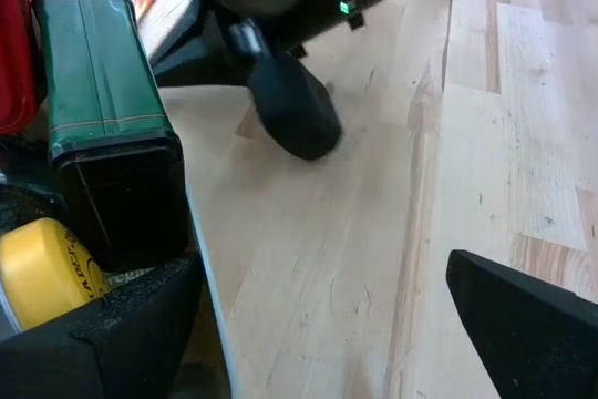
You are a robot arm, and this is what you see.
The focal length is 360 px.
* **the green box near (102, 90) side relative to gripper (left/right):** Left.
